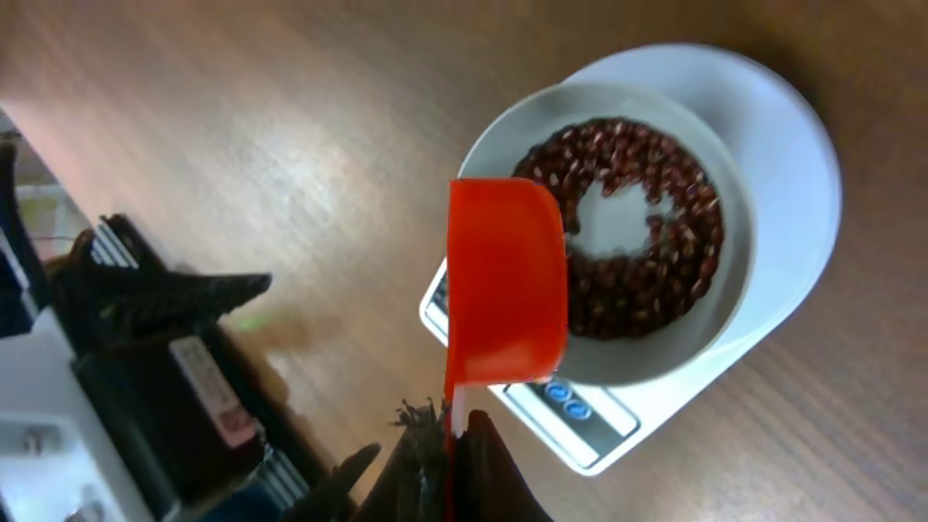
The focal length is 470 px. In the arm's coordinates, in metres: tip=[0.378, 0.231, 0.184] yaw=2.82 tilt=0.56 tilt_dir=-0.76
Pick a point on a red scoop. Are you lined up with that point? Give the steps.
Red scoop: pixel (505, 276)
Where the gripper would land: (613, 284)
Error right in the picture ≈ -0.002 m
Error up in the picture ≈ 0.027 m
Picture right, in the arm's axes = (cos(yaw), sin(yaw)) = (cos(2.82), sin(2.82)) = (-0.949, 0.316)
Picture up, in the arm's axes = (-sin(yaw), cos(yaw)) = (-0.316, -0.949)
Move = error right × picture right + error up × picture up = -0.002 × (-0.949, 0.316) + 0.027 × (-0.316, -0.949) = (-0.007, -0.026) m
New position = tip + move = (0.378, 0.231) + (-0.007, -0.026) = (0.371, 0.205) m
Length of the move = √((-0.007)² + (-0.026)²) = 0.027 m
Lined up (within 0.02 m)? 0.027 ≥ 0.02, so no
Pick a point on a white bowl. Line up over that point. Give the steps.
White bowl: pixel (621, 219)
Where the gripper would land: (613, 284)
Error right in the picture ≈ 0.000 m
Error up in the picture ≈ 0.028 m
Picture right, in the arm's axes = (cos(yaw), sin(yaw)) = (cos(2.82), sin(2.82)) = (-0.949, 0.316)
Picture up, in the arm's axes = (-sin(yaw), cos(yaw)) = (-0.316, -0.949)
Move = error right × picture right + error up × picture up = 0.000 × (-0.949, 0.316) + 0.028 × (-0.316, -0.949) = (-0.009, -0.027) m
New position = tip + move = (0.378, 0.231) + (-0.009, -0.027) = (0.369, 0.204) m
Length of the move = √((-0.009)² + (-0.027)²) = 0.028 m
Already lined up (within 0.02 m)? 0.028 ≥ 0.02, so no
